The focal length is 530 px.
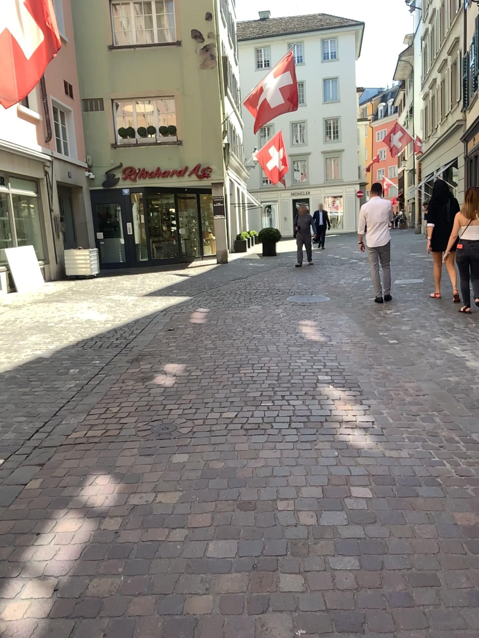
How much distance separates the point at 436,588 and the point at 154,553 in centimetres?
109

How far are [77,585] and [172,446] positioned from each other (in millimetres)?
1256

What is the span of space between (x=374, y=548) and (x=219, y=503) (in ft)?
2.46

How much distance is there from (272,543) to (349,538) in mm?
322

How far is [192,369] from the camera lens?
16.0ft

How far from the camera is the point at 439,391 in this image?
4.02m

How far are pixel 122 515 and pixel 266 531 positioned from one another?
0.69 meters

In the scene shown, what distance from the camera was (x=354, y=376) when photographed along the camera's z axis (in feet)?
14.5

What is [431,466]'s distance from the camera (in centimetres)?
283

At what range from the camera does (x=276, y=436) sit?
10.8 ft

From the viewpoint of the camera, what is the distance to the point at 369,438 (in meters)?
3.20

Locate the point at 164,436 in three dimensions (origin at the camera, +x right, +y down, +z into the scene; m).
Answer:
(-0.48, 0.76, 3.39)

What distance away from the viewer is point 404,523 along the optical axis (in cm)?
231

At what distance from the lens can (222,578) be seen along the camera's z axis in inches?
78.9

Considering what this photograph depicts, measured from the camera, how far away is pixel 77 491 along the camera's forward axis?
2.76 meters

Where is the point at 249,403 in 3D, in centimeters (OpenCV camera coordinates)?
(7, 63, 388)

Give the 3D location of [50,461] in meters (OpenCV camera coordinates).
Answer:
(-1.13, 0.85, 3.16)
